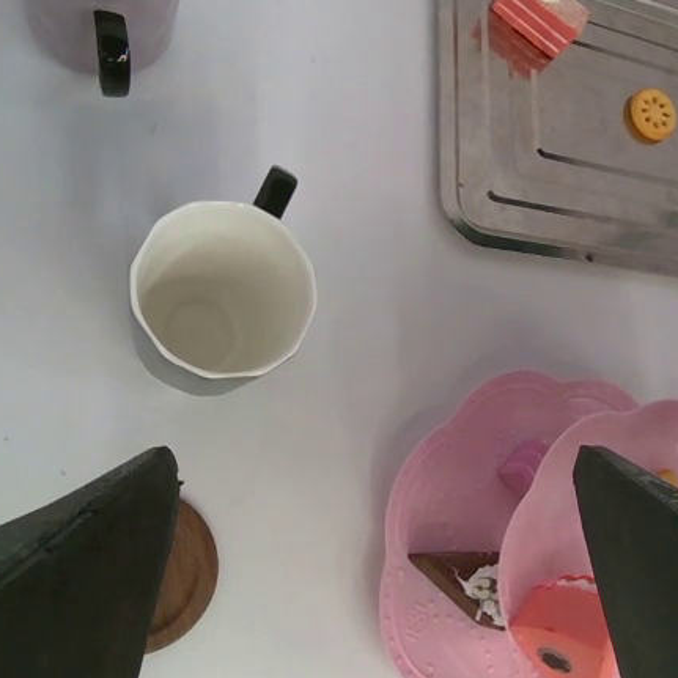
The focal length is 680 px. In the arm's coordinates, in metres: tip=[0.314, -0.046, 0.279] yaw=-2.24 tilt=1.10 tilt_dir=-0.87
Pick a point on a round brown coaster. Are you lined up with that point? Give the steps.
Round brown coaster: at (192, 562)
Going straight down, the gripper lands at: (214, 490)
Gap right in the image: about -0.011 m
Gap up in the image: about -0.041 m
Image right, in the arm's axes = (cos(yaw), sin(yaw)) = (cos(-2.24), sin(-2.24)) = (-0.620, -0.784)
Image up, in the arm's axes = (-sin(yaw), cos(yaw)) = (0.784, -0.620)
Move = gap right * image right + gap up * image up = -0.011 * (-0.620, -0.784) + (-0.041) * (0.784, -0.620) = (-0.025, 0.034) m
New position = tip + move = (0.314, -0.046) + (-0.025, 0.034) = (0.289, -0.012) m
Length of the move = sqrt((-0.025)^2 + 0.034^2) = 0.042 m
Lined up (within 0.02 m)? 0.042 >= 0.02, so no
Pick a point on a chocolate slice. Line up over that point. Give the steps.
Chocolate slice: at (461, 573)
Going straight down, the gripper lands at: (214, 490)
Gap right in the image: about 0.152 m
Gap up in the image: about -0.052 m
Image right, in the arm's axes = (cos(yaw), sin(yaw)) = (cos(-2.24), sin(-2.24)) = (-0.620, -0.784)
Image up, in the arm's axes = (-sin(yaw), cos(yaw)) = (0.784, -0.620)
Move = gap right * image right + gap up * image up = 0.152 * (-0.620, -0.784) + (-0.052) * (0.784, -0.620) = (-0.135, -0.087) m
New position = tip + move = (0.314, -0.046) + (-0.135, -0.087) = (0.179, -0.133) m
Length of the move = sqrt((-0.135)^2 + (-0.087)^2) = 0.161 m
Lined up before moving (within 0.02 m)? 0.161 >= 0.02, so no
